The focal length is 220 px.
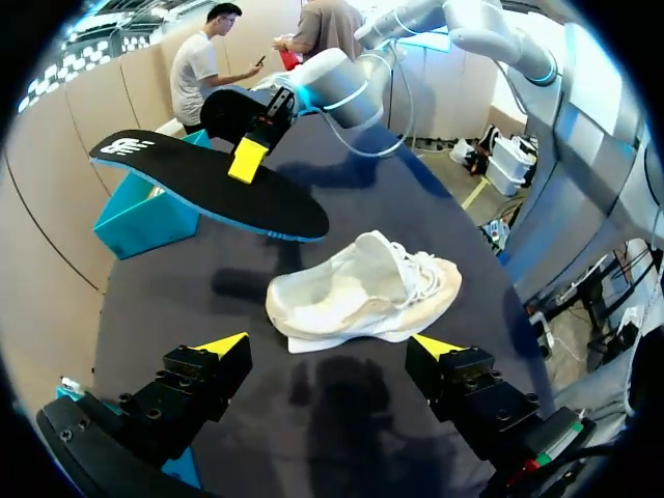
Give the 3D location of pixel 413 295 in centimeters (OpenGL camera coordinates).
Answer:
(9.5, -4.6, -23.3)

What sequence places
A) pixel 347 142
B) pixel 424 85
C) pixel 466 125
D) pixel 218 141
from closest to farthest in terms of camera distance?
1. pixel 347 142
2. pixel 218 141
3. pixel 424 85
4. pixel 466 125

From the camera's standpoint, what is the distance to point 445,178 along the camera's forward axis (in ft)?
5.855

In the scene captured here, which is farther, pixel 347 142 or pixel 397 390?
pixel 347 142

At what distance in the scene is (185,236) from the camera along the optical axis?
439 millimetres

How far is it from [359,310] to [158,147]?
0.821ft

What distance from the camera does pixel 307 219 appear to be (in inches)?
7.29

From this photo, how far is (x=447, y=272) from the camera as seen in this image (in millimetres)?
285

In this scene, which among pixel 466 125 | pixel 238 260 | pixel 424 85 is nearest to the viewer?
pixel 238 260

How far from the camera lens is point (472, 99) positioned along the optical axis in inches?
64.82

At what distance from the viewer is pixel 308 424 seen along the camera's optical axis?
0.232m

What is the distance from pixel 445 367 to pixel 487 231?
1.207 m

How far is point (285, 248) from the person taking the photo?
41.2cm

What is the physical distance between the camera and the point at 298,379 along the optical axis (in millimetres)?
273

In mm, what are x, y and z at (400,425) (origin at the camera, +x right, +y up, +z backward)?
(98, -236, -222)

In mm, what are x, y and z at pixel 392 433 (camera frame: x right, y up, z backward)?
(86, -245, -217)

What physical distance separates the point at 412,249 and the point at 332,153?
1.338 ft

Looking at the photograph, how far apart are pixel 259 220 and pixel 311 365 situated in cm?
23.0

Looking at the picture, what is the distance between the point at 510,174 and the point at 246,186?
2.378 meters

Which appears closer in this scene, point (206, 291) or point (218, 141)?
point (206, 291)

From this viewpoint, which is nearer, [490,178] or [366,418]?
[366,418]

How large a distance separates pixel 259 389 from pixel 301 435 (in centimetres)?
9.0

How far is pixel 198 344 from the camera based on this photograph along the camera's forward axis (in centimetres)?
30.1
